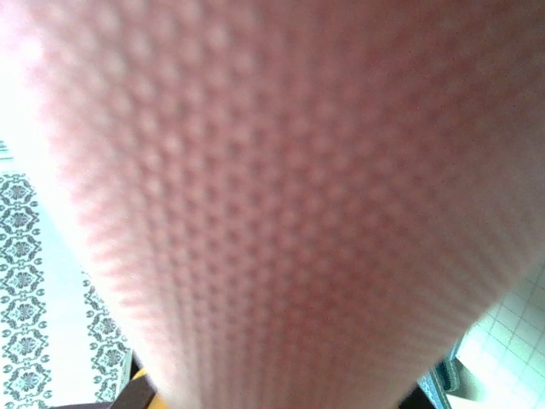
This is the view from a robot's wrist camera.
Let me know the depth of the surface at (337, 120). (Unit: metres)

0.06 metres

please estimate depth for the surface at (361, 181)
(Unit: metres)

0.06 metres

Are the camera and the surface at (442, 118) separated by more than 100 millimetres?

Nope

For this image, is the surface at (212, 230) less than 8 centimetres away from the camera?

Yep

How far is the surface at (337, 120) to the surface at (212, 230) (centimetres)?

3 centimetres

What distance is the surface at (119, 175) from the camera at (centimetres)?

7 centimetres

